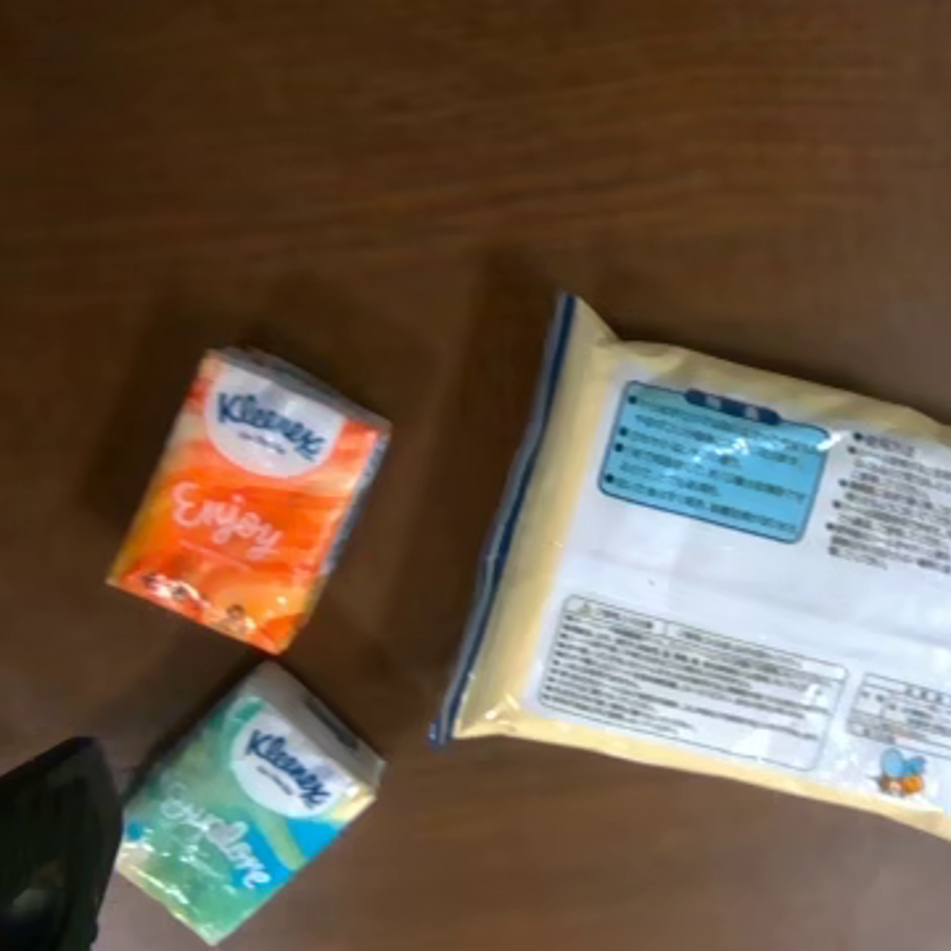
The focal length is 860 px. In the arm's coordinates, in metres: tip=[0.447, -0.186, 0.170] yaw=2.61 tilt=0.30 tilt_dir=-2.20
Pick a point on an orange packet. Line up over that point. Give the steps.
Orange packet: pixel (273, 447)
Where the gripper would land: (525, 514)
Gap right in the image ≈ -0.068 m
Gap up in the image ≈ 0.019 m
Image right, in the arm's axes = (cos(yaw), sin(yaw)) = (cos(2.61), sin(2.61)) = (-0.862, 0.507)
Image up, in the arm's axes = (-sin(yaw), cos(yaw)) = (-0.507, -0.862)
Move = gap right * image right + gap up * image up = -0.068 * (-0.862, 0.507) + 0.019 * (-0.507, -0.862) = (0.049, -0.051) m
New position = tip + move = (0.447, -0.186) + (0.049, -0.051) = (0.496, -0.237) m
Length of the move = sqrt(0.049^2 + (-0.051)^2) = 0.071 m
Lined up before the move (within 0.02 m)? 0.071 >= 0.02, so no
